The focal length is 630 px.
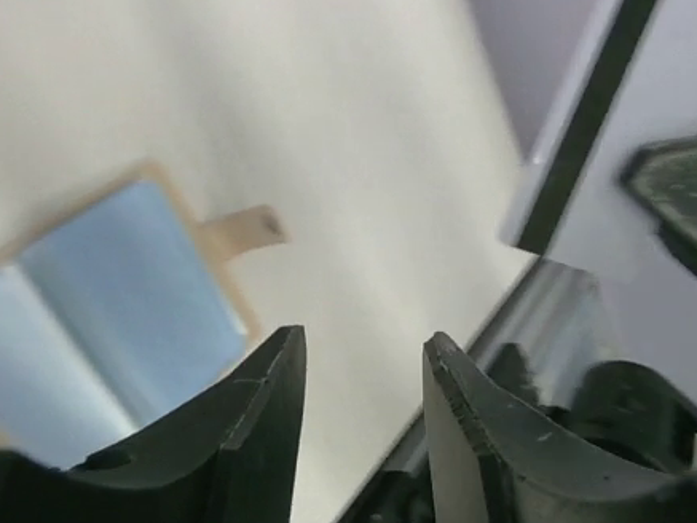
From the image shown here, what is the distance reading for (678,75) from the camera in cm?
17.6

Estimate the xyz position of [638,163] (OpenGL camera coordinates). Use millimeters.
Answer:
(84, 28, -178)

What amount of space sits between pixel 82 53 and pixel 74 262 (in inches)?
3.76

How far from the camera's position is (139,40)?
11.85 inches

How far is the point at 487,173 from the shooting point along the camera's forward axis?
1.811ft

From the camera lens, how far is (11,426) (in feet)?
0.749

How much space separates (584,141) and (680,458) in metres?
0.275

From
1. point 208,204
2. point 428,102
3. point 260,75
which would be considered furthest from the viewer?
point 428,102

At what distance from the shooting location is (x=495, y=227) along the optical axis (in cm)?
54.7

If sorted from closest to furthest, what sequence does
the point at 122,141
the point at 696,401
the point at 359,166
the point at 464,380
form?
the point at 464,380, the point at 122,141, the point at 359,166, the point at 696,401

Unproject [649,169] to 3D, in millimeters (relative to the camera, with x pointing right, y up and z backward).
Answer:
(87, 26, -178)

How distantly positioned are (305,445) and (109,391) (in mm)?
124

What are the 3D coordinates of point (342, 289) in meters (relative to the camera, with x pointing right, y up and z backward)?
(-0.004, -0.017, -0.384)

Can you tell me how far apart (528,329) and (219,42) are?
1.202 ft

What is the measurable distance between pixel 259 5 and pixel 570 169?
0.257 metres

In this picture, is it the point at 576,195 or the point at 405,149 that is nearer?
the point at 576,195

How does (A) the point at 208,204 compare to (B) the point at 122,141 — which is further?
(A) the point at 208,204

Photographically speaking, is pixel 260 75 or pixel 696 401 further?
pixel 696 401

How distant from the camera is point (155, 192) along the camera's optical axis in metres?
0.292

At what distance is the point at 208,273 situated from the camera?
306 mm

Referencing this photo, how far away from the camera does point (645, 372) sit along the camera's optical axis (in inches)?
15.40

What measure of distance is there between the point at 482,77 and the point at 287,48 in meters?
0.253

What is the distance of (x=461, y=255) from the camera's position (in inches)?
19.57
